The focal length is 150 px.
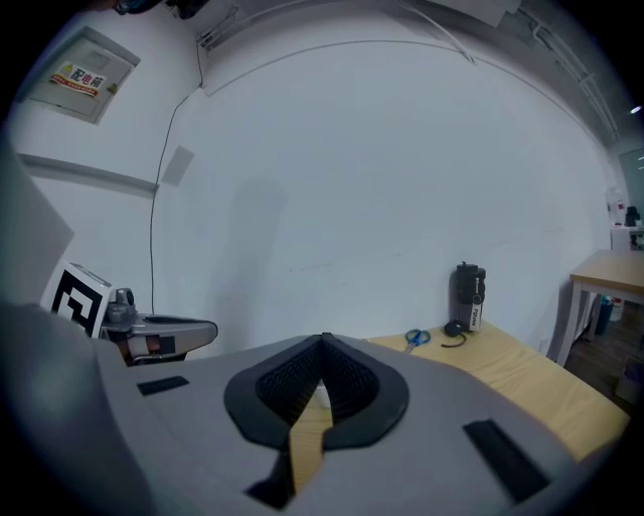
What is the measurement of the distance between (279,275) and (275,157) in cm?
40.3

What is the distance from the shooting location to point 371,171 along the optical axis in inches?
16.02

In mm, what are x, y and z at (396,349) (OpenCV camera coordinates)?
(201, 245, 350)

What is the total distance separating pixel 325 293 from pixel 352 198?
294 mm

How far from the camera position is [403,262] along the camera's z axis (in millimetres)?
405

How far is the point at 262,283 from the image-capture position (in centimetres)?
48.4

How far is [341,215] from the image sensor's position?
43.0 centimetres

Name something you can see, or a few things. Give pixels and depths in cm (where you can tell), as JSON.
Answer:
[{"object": "bottle", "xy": [469, 298]}, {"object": "scissors", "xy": [413, 338], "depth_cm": 36.9}]

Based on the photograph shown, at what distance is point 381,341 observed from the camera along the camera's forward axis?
1.322 feet

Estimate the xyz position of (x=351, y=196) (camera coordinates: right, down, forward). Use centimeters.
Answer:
(8.6, -18.1, 42.2)

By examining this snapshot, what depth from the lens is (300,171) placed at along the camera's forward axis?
445mm

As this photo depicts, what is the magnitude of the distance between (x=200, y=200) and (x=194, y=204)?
0.144 ft

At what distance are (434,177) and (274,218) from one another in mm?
518

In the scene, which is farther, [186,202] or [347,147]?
[186,202]

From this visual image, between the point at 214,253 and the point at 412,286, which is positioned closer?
the point at 412,286

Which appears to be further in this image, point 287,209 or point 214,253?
point 214,253

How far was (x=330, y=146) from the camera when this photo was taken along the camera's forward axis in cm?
42.4

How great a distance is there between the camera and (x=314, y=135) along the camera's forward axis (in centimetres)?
43.1
